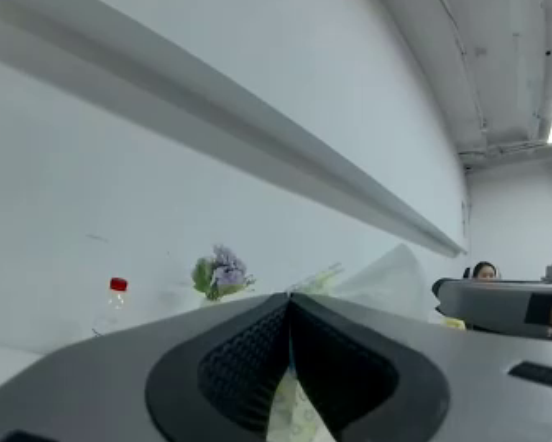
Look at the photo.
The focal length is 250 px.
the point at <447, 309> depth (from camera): 14.0 centimeters
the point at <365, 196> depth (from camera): 130.4 centimeters
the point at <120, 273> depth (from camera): 53.7 centimeters
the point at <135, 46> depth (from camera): 45.0 centimeters
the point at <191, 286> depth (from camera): 66.0 centimeters
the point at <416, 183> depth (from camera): 154.4 centimeters
